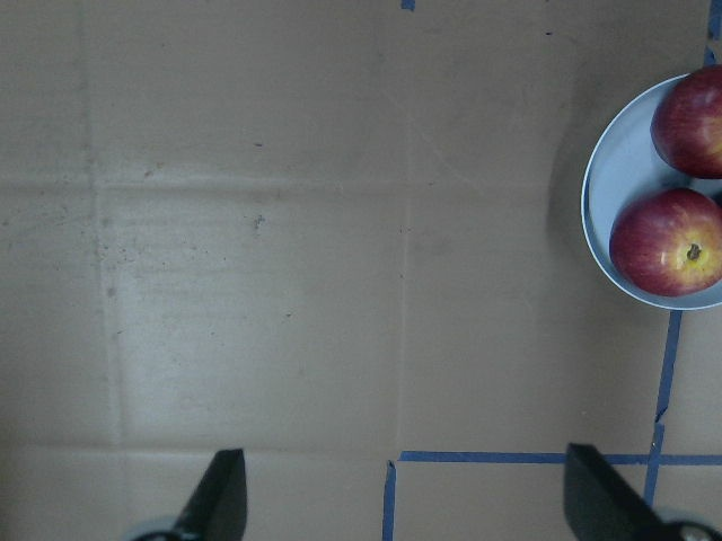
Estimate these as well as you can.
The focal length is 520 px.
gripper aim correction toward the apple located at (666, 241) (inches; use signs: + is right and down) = (+7.8, -2.3)
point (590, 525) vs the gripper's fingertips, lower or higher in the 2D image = lower
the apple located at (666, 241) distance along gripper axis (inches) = 8.1
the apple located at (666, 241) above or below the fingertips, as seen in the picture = above
